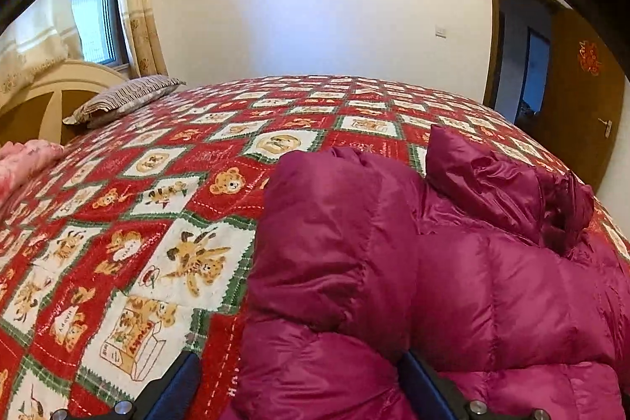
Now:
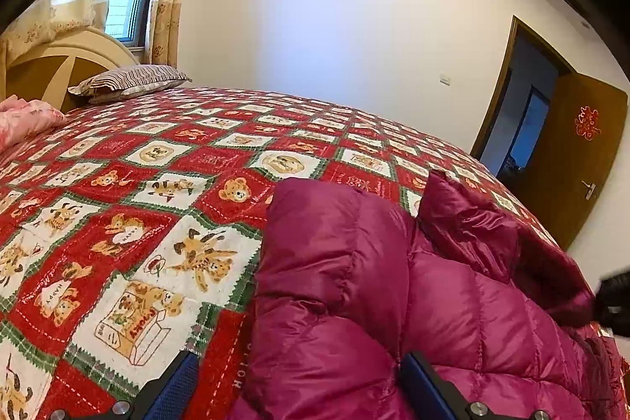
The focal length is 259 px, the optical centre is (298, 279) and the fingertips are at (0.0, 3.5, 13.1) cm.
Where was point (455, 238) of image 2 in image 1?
[474, 189]
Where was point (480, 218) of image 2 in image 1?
[495, 168]
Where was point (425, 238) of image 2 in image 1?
[438, 197]
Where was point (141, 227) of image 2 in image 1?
[139, 239]
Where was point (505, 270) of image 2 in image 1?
[533, 220]
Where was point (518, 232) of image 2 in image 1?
[538, 180]
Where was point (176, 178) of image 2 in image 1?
[170, 183]
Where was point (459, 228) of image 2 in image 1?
[476, 178]
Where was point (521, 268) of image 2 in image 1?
[549, 217]
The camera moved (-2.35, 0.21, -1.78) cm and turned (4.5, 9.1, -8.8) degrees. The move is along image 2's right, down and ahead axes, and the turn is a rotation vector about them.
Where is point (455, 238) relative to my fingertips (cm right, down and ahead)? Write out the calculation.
Same point in image 1: (474, 189)
Lens distortion: too large to triangulate
Depth ≈ 18.0 cm
Right of the camera ≈ 12.7 cm
Down from the camera ≈ -3.4 cm
From the fingertips = (right, down, depth) − fingertips = (12.7, -3.4, 18.0) − (0.0, 3.5, 13.1) = (12.7, -6.9, 4.9) cm
If I closed now, would that point be between the fingertips? no
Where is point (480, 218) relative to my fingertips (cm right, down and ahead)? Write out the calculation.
Same point in image 1: (495, 168)
Lens distortion: too large to triangulate
Depth ≈ 17.4 cm
Right of the camera ≈ 15.3 cm
Down from the camera ≈ -5.2 cm
From the fingertips = (right, down, depth) − fingertips = (15.3, -5.2, 17.4) − (0.0, 3.5, 13.1) = (15.3, -8.7, 4.3) cm
If I closed now, would that point be between the fingertips? no
